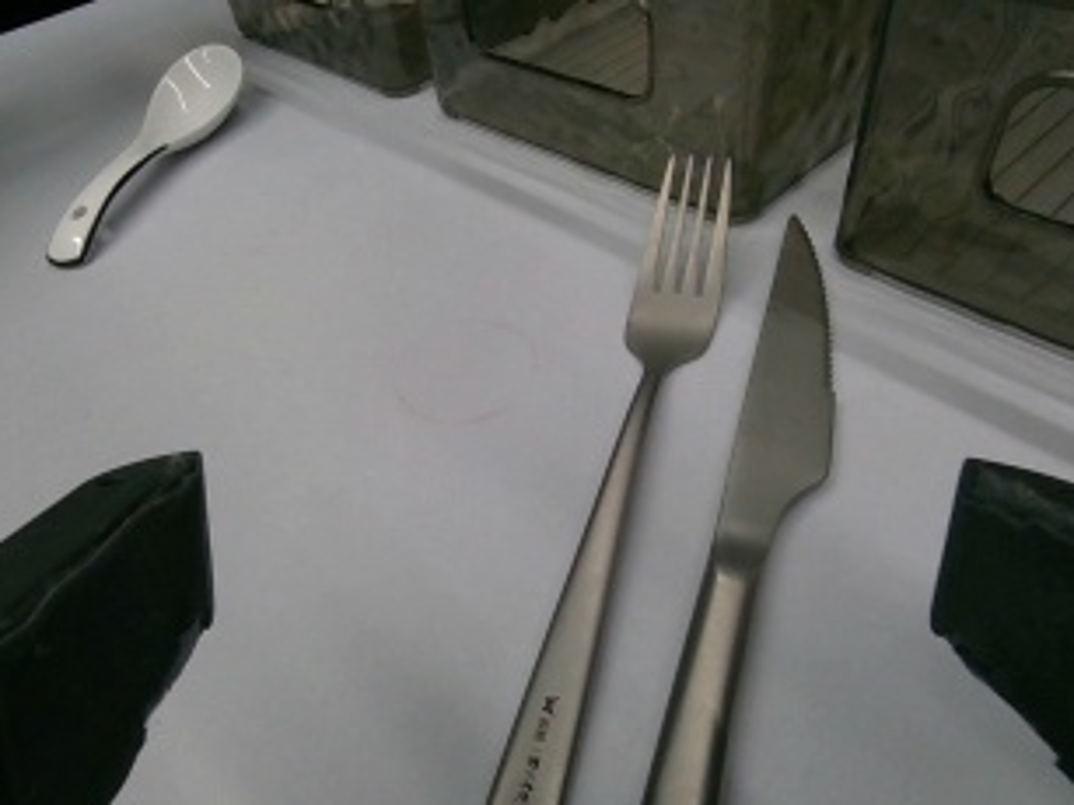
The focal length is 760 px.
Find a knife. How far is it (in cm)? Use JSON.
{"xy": [785, 435], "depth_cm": 17.3}
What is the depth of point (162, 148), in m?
0.311
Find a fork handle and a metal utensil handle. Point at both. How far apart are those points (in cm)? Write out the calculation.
Fork handle: at (526, 796), depth: about 13.2 cm
Metal utensil handle: at (687, 778), depth: about 13.0 cm
Difference in the image plane: about 2.8 cm
Depth difference = 13.2 - 13.0 = 0.2 cm
Distance = sqrt(difference in the image plane^2 + depth difference^2) = sqrt(2.8^2 + 0.2^2) = 2.8 cm
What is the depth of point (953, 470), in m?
0.164
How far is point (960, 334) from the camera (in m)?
0.190
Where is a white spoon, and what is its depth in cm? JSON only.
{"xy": [197, 92], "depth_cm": 33.1}
